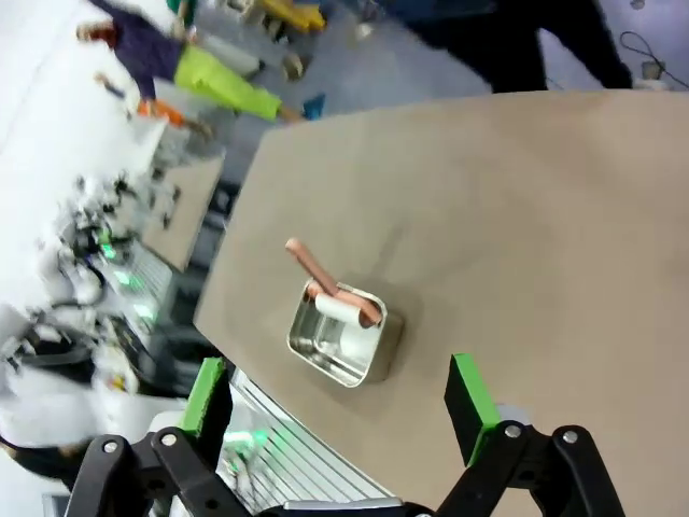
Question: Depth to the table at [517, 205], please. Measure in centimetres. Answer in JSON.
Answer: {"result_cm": 46.2}

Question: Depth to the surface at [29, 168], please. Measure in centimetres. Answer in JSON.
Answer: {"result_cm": 318.8}

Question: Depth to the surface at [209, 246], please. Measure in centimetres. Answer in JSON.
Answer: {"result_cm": 188.1}

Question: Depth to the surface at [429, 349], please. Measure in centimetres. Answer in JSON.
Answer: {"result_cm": 49.7}

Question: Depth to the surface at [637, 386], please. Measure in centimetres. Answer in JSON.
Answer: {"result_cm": 30.2}

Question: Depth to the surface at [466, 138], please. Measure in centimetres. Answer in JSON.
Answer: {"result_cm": 55.1}

